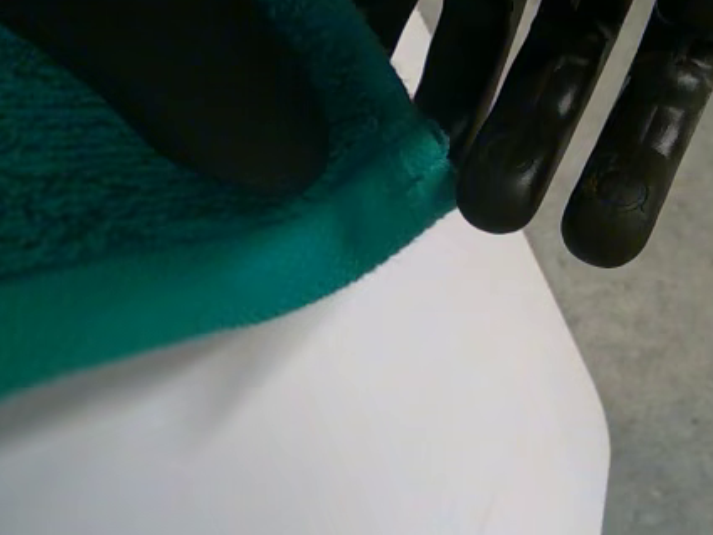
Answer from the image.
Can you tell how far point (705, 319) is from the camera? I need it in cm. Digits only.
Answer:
51.4
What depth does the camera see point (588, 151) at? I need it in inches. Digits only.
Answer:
19.9
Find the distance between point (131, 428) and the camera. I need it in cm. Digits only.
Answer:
17.7
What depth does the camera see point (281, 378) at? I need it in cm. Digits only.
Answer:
23.0
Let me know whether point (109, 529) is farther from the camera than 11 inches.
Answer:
No
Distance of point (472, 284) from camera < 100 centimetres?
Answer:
Yes
